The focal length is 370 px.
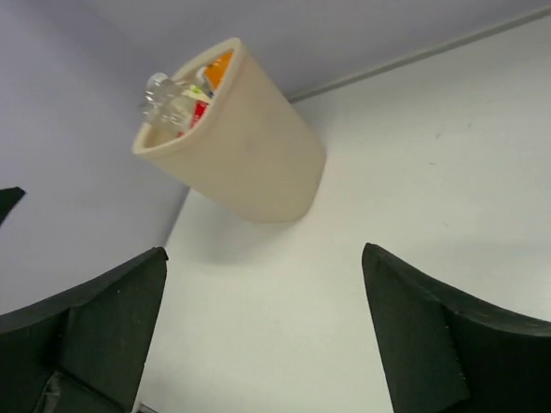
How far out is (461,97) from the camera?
573 millimetres

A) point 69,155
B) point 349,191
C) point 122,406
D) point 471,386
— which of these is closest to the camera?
point 471,386

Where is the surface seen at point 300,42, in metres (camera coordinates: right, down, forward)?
(0.053, -0.343, 0.769)

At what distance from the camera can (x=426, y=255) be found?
47.7cm

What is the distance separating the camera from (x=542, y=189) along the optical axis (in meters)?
0.428

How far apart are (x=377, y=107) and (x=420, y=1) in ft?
0.608

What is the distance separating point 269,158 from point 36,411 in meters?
0.501

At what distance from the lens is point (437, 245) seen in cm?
47.4

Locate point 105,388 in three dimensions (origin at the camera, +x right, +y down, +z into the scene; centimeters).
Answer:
(-4.5, 4.9, 9.7)

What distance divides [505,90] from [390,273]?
54.5 cm

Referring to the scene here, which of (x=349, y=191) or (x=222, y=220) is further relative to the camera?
(x=222, y=220)

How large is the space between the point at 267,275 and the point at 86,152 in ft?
1.646

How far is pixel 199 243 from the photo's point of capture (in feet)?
2.733

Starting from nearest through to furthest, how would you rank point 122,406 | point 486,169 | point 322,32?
point 122,406 → point 486,169 → point 322,32

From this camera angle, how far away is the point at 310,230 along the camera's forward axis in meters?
0.632

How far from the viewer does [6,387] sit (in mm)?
63

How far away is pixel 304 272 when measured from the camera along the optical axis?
0.594m

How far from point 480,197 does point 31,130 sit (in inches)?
32.18

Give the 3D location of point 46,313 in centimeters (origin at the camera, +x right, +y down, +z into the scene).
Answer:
(-5.2, 2.4, 8.3)

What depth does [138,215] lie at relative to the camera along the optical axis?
0.896 meters

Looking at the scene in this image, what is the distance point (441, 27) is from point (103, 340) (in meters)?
0.733

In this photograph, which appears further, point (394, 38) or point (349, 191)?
point (394, 38)

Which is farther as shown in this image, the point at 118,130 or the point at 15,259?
the point at 118,130
